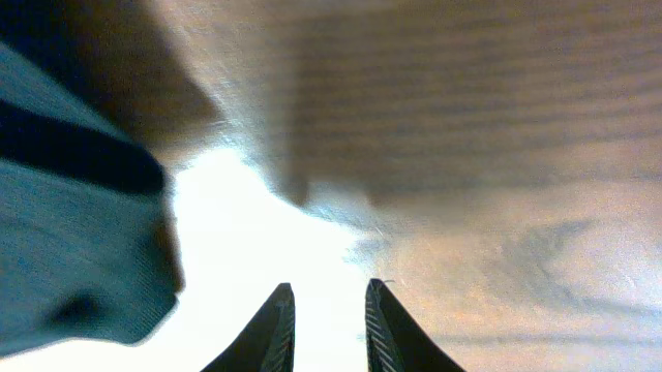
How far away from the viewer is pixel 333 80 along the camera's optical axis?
110 millimetres

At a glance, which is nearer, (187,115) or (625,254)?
(187,115)

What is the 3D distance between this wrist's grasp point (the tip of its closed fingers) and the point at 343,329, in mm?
51

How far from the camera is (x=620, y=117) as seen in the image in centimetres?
11.7

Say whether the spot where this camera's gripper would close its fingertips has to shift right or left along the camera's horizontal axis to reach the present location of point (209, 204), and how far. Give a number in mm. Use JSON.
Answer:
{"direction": "left", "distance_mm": 43}

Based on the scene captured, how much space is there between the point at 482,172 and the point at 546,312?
71mm

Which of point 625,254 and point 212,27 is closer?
point 212,27

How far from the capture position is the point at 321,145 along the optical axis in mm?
116

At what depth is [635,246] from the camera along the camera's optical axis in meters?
0.132

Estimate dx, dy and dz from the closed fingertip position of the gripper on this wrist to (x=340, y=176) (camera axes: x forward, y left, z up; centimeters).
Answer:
(2.5, -0.5, 3.8)

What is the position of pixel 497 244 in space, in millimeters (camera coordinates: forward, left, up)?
(130, -66, -23)

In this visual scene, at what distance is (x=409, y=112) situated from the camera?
11.4 centimetres

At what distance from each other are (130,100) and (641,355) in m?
0.232

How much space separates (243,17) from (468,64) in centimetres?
7.4

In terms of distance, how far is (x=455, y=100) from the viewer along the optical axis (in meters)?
0.114

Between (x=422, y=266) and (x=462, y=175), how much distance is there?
0.127 feet

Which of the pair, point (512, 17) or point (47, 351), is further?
point (47, 351)

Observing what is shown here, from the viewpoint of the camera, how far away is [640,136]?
4.70 inches

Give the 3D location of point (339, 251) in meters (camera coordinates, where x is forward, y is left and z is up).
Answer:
(0.128, -0.005, -0.026)

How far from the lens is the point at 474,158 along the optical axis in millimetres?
120

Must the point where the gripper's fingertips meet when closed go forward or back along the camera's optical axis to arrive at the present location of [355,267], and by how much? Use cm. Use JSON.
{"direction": "forward", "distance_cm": 3.6}

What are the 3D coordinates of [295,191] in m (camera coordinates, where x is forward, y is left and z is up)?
(0.121, 0.012, -0.003)

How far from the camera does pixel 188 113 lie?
0.112 metres

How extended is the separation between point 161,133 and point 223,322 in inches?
3.07

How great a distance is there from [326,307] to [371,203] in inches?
1.87
